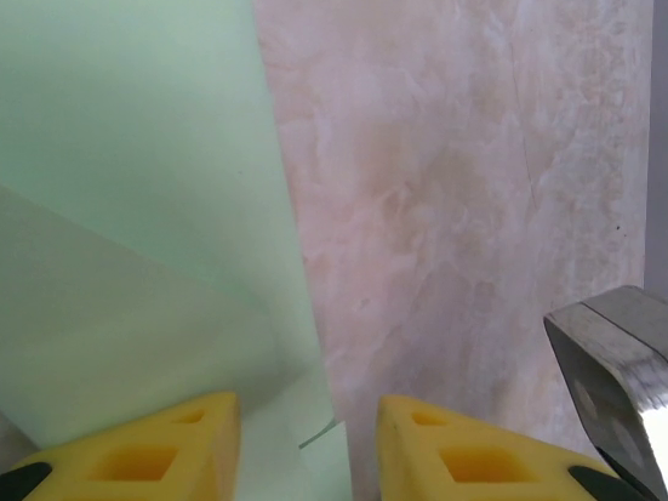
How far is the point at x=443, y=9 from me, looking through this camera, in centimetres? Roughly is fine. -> About 16 cm.
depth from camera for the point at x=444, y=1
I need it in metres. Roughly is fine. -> Looks like 0.16 m.
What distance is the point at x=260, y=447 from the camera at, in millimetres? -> 107 mm or so.
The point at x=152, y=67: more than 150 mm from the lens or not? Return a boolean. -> False
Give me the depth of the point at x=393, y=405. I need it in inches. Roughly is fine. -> Maybe 3 in.
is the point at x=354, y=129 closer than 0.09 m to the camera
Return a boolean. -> False
